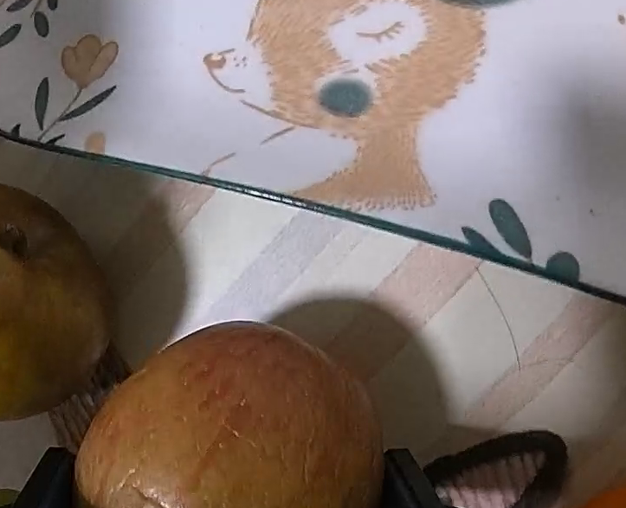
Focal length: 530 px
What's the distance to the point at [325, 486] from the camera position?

86 mm

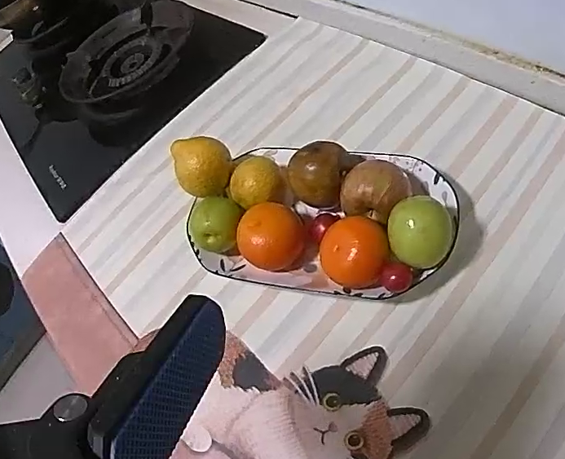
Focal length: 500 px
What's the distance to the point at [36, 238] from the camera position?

649 mm

